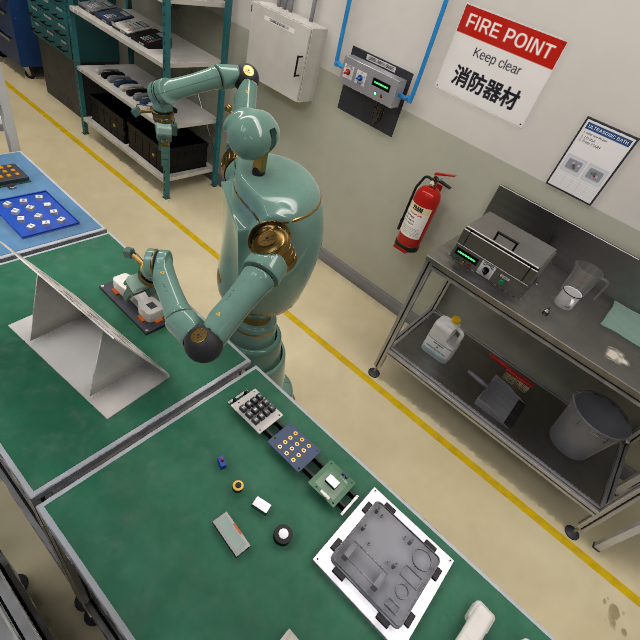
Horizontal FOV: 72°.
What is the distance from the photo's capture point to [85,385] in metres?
1.118

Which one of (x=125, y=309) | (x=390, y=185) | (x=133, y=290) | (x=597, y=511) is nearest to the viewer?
(x=133, y=290)

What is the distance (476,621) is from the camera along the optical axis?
2.972 ft

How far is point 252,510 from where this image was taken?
998 millimetres

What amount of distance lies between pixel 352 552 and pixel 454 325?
1596 millimetres

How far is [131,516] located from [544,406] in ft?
7.213

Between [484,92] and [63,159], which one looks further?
[63,159]

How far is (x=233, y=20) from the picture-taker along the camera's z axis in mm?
2931

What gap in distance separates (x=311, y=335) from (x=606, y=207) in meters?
1.654

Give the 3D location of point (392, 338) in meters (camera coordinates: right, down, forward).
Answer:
(0.393, 0.100, 2.367)

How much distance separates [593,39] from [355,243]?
5.392 ft

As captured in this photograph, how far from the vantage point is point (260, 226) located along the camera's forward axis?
1167mm

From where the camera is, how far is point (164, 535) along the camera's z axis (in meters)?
0.918

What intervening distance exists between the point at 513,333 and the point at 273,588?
6.928 ft

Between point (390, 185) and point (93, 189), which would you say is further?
point (93, 189)

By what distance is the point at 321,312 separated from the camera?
288.0 centimetres

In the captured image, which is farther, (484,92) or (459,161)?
(459,161)

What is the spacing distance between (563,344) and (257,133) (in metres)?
1.428

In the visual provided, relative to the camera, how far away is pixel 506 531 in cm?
207.8

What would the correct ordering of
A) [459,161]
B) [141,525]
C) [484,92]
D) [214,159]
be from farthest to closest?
[214,159], [459,161], [484,92], [141,525]

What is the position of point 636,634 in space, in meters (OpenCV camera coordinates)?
(1.363, 1.354, 1.879)

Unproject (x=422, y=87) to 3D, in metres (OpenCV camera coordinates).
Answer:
(0.543, -1.232, 2.312)

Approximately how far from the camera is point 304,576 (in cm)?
92.6
